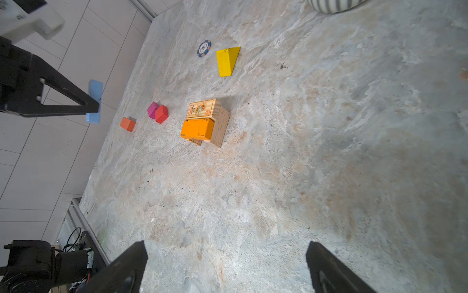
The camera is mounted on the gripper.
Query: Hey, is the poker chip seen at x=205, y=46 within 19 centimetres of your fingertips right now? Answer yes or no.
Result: No.
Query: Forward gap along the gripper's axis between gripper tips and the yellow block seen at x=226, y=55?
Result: 28.3 centimetres.
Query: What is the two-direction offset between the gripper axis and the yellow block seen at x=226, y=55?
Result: 0.6 centimetres right; 10.8 centimetres up.
